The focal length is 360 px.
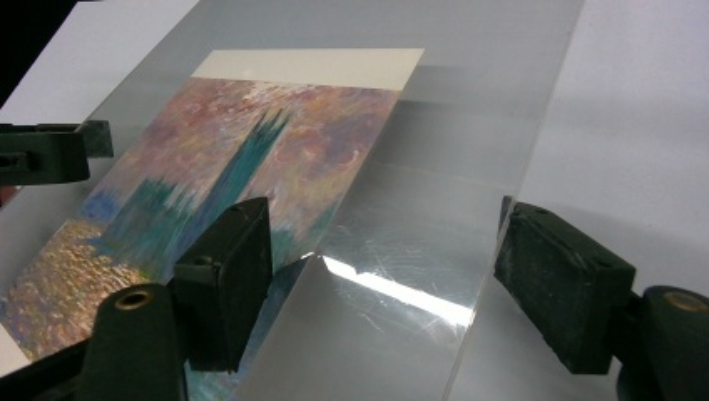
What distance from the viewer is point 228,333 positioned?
68 millimetres

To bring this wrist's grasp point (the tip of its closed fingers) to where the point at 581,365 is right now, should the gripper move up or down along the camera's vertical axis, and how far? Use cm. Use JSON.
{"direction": "down", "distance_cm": 2.5}

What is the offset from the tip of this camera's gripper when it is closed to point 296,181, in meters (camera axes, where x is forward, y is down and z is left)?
(0.005, -0.013, 0.027)

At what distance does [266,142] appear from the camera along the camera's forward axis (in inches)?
5.53

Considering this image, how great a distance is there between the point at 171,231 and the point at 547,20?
0.169 m

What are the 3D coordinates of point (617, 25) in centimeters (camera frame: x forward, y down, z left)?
(13.3, -6.4, -9.7)

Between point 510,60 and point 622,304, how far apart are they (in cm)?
11.2

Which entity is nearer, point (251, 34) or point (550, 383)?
point (550, 383)

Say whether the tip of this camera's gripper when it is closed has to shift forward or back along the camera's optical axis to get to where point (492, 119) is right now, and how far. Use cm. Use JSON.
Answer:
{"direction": "forward", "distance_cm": 2.6}

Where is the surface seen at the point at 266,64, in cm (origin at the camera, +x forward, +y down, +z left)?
(17.4, -6.5, 4.2)

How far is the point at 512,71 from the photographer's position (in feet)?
0.474

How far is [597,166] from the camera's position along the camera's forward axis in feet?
0.389

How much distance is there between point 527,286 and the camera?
8.3cm

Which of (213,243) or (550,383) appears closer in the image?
(213,243)

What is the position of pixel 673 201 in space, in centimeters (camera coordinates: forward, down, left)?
(10.6, 0.0, -9.4)

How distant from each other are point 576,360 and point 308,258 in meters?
0.059

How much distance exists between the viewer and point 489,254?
0.093m

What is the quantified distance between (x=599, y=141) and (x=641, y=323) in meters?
0.080

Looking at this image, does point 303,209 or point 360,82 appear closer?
point 303,209

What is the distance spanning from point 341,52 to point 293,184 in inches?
2.71

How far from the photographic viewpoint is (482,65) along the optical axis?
0.151 m

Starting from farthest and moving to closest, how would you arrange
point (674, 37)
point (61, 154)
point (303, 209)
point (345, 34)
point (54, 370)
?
point (345, 34)
point (61, 154)
point (674, 37)
point (303, 209)
point (54, 370)

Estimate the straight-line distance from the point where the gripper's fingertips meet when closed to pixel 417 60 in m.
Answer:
0.061

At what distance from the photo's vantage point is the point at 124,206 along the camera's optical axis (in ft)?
0.505

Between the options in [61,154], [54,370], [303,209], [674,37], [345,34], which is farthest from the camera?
[345,34]

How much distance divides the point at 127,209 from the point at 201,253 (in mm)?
106

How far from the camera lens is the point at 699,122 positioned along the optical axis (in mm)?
111
